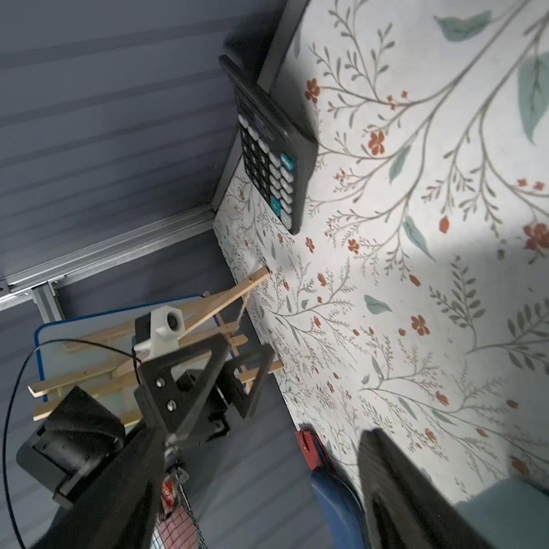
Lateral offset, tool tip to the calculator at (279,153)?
11 millimetres to the right
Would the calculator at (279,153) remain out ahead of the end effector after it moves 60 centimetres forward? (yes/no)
No
